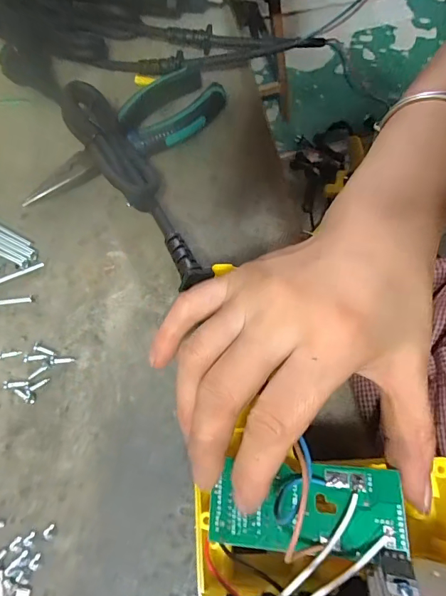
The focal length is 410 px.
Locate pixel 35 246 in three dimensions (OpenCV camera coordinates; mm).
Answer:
(-126, -35, 263)

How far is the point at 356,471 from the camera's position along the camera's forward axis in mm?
176

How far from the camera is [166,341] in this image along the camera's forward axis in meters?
0.193

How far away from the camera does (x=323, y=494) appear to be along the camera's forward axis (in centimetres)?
17.5

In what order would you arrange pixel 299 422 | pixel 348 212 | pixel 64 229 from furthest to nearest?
pixel 64 229
pixel 348 212
pixel 299 422

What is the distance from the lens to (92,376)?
23.4cm

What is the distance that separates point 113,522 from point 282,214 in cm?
20.4

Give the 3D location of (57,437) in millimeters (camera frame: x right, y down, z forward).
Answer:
(-92, 77, 222)

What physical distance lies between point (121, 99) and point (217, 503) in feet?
0.959

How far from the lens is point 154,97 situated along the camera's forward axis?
296 mm

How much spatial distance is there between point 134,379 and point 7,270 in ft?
0.363

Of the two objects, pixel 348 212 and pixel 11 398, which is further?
pixel 11 398

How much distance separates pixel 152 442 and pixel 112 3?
334mm

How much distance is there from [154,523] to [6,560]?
7.3 centimetres

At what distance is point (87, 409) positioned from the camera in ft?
0.746

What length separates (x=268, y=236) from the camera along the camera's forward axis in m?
0.263

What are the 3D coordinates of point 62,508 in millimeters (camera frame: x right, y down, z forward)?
(-83, 108, 209)

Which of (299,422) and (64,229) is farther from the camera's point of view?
(64,229)

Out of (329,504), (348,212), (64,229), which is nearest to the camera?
(329,504)

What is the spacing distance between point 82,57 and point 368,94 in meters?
1.313

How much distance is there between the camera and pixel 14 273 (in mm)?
252

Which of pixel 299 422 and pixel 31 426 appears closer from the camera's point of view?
pixel 299 422

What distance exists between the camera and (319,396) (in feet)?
0.494
